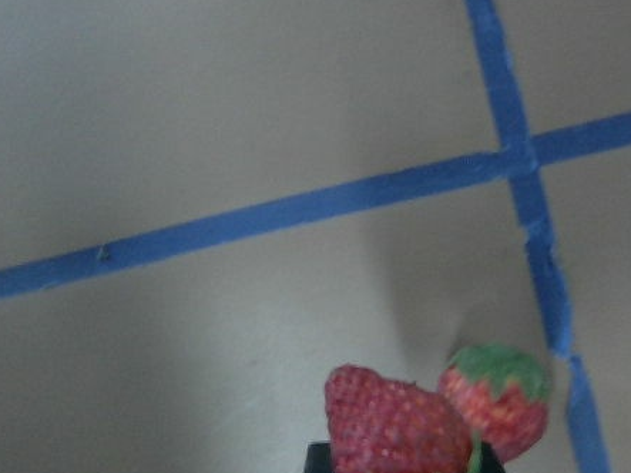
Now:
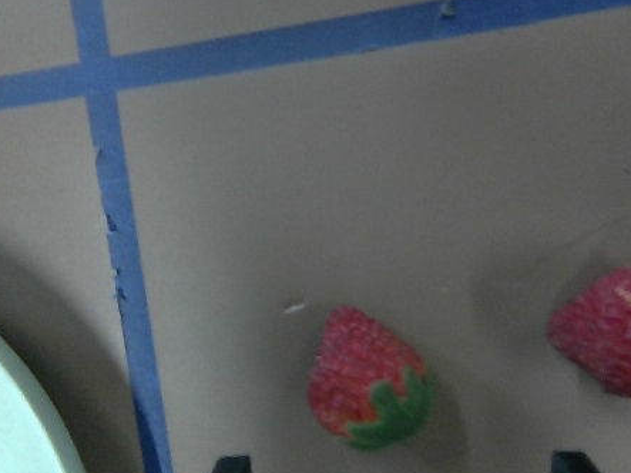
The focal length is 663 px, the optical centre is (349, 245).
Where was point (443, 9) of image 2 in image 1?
[101, 252]
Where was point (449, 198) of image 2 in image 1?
[126, 397]
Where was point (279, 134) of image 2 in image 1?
out of view
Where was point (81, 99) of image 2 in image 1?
out of view
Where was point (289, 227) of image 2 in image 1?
[6, 431]
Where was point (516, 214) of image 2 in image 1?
[178, 405]
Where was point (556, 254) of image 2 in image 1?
[213, 434]
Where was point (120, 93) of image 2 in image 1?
out of view
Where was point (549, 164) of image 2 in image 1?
[196, 364]
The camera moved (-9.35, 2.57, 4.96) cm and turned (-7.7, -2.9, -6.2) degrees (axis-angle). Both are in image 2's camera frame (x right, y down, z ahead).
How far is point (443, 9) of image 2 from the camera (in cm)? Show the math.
In image 1: (101, 252)
Lens distortion: small
Corrected for the turn = (101, 252) rotated by (7.7, 2.9, 6.2) degrees = (142, 138)
Shift in x = 142 - 443 = -301 px
Pixels from centre = 142 - 349 = -207 px
Depth = (focal length * move right - pixels from centre * move ahead) / shift = (663 * (-9.35) - (-207) * 4.96) / (-301) = (-6199.05 - (-1026.72)) / (-301) = -5172.33 / (-301) = 17.2 cm
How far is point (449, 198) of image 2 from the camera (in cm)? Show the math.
In image 1: (126, 397)
Lens distortion: small
Corrected for the turn = (126, 397) rotated by (7.7, 2.9, 6.2) degrees = (157, 282)
Shift in x = 157 - 449 = -292 px
Pixels from centre = 157 - 349 = -192 px
Depth = (focal length * move right - pixels from centre * move ahead) / shift = (663 * (-9.35) - (-192) * 4.96) / (-292) = (-6199.05 - (-952.32)) / (-292) = -5246.73 / (-292) = 18.0 cm
